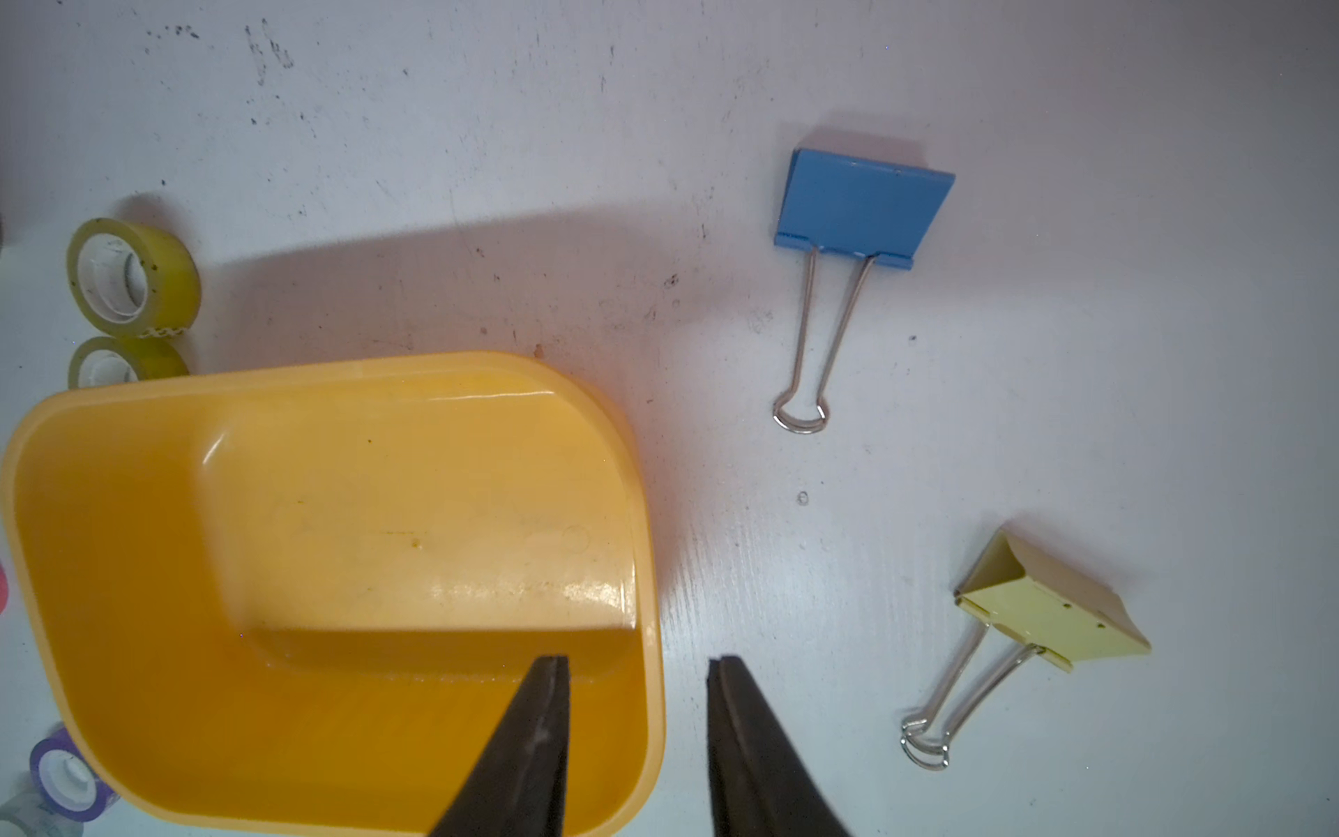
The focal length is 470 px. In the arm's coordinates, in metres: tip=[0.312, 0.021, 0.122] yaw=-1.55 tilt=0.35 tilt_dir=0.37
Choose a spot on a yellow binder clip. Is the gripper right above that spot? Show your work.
Yellow binder clip: at (1050, 609)
Going straight down, the gripper lands at: (686, 502)
Gap right in the picture ≈ 0.137 m
Gap up in the picture ≈ -0.027 m
Picture right, in the arm's axes = (cos(yaw), sin(yaw)) = (cos(-1.55), sin(-1.55)) = (0.021, -1.000)
Picture up, in the arm's axes = (-sin(yaw), cos(yaw)) = (1.000, 0.021)
Move = gap right · picture right + gap up · picture up = 0.137 · (0.021, -1.000) + (-0.027) · (1.000, 0.021) = (-0.024, -0.138) m
New position = tip + move = (0.312, 0.021) + (-0.024, -0.138) = (0.288, -0.117) m
Length of the move = √((-0.024)² + (-0.138)²) = 0.140 m
Lined up (within 0.02 m)? 0.140 ≥ 0.02, so no
